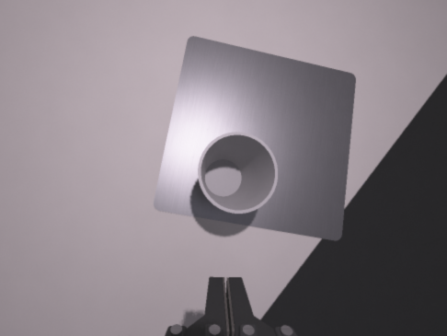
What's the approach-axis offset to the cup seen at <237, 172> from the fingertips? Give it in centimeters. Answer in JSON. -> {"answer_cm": 20.6}
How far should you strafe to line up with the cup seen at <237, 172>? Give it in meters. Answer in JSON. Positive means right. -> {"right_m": 0.029}
